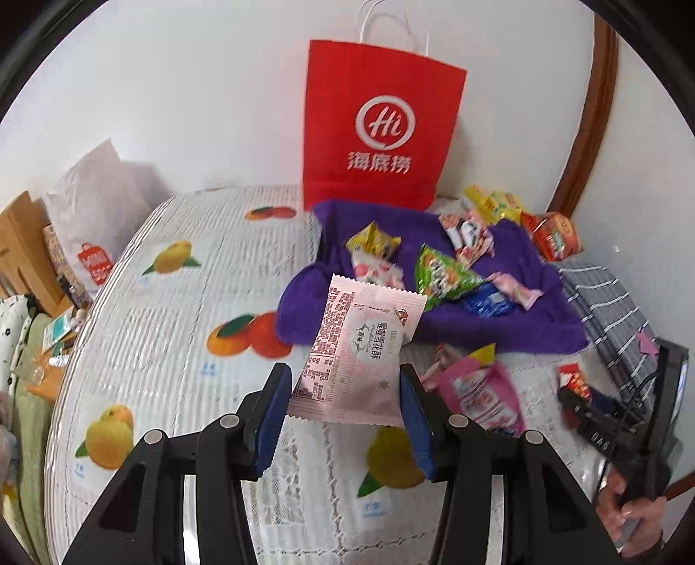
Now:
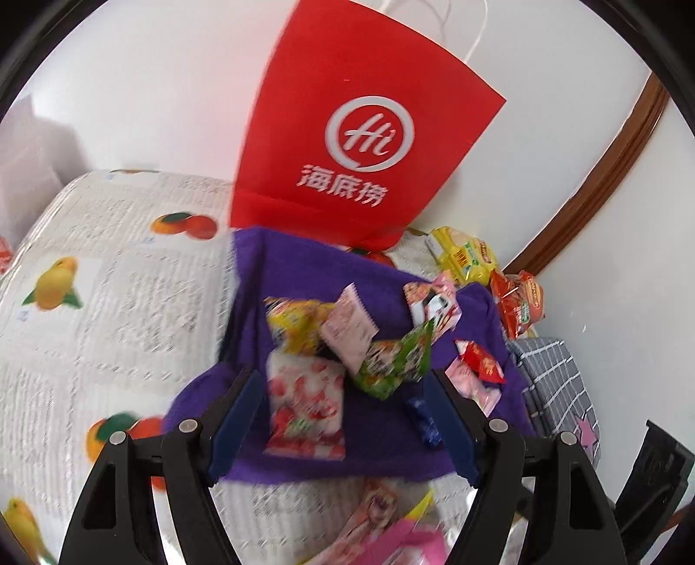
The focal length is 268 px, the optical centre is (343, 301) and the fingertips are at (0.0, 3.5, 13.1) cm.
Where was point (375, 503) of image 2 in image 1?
[444, 355]
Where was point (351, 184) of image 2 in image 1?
[384, 160]
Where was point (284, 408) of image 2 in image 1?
[367, 280]
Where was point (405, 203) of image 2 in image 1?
[427, 166]
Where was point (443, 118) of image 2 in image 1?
[429, 98]
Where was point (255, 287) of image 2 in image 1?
[333, 232]
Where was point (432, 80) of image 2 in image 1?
[412, 75]
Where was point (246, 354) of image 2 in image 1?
[334, 267]
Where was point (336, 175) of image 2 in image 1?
[372, 155]
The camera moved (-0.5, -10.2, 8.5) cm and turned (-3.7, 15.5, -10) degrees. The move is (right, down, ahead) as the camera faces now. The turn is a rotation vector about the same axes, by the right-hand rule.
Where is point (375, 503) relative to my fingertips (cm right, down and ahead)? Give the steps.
Match in image 1: (444, 355)
Lens distortion: too large to triangulate
Estimated depth ≈ 15.0 cm
Right of the camera ≈ 2.4 cm
Down from the camera ≈ 14.5 cm
From the fingertips = (right, down, depth) - fingertips = (2.4, 14.5, 15.0) - (0.0, 3.5, 13.1) = (2.4, 11.0, 1.9) cm
Between the fingers? no
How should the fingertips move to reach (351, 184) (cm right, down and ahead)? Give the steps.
Match in image 1: (384, 160)
Lens distortion: too large to triangulate
Estimated depth ≈ 26.1 cm
Right of the camera ≈ 0.9 cm
Down from the camera ≈ -12.3 cm
From the fingertips = (right, down, depth) - fingertips = (0.9, -12.3, 26.1) - (0.0, 3.5, 13.1) = (0.9, -15.8, 13.0) cm
Between the fingers? no
